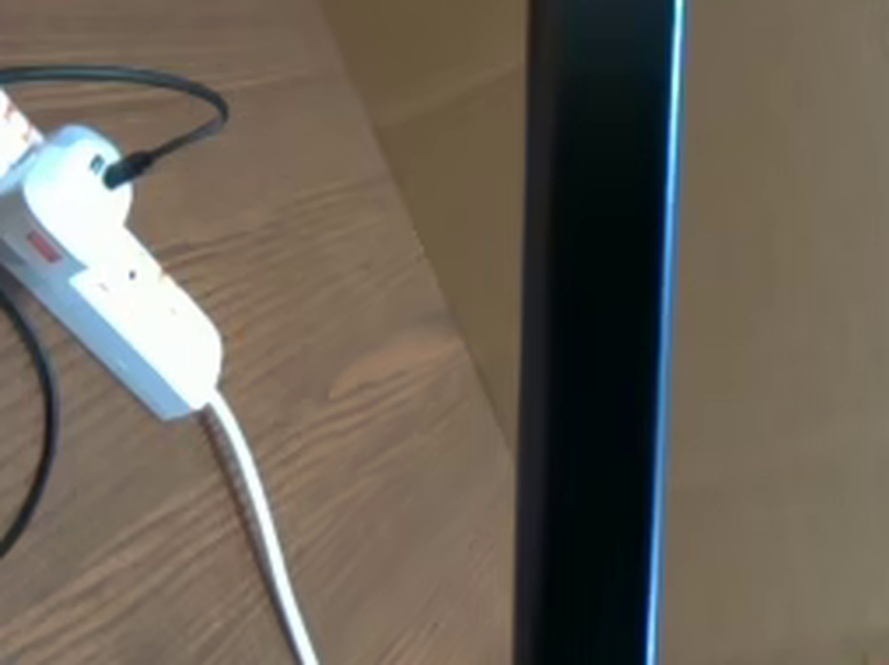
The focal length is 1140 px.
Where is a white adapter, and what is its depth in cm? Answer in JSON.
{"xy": [15, 183], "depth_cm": 49.1}
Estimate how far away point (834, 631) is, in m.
1.020
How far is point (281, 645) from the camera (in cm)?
64.4
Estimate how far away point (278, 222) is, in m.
0.771
